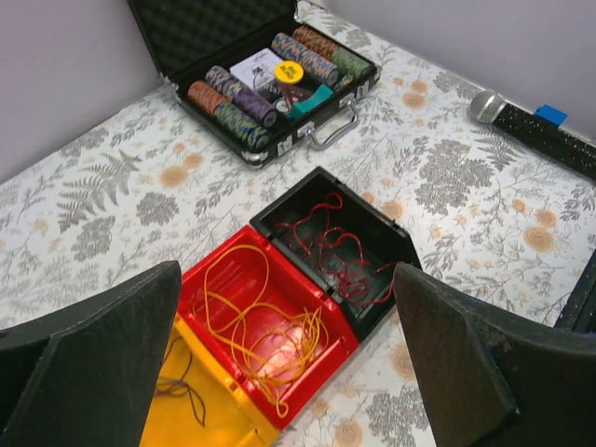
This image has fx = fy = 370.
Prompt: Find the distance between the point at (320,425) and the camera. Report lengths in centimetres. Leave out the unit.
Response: 38.6

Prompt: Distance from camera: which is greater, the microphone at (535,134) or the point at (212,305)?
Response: microphone at (535,134)

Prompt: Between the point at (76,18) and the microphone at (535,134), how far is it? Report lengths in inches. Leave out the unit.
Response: 27.2

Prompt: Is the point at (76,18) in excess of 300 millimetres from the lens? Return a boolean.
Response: true

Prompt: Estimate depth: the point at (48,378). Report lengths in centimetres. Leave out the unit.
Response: 6.9

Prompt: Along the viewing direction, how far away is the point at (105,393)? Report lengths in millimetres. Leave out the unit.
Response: 90

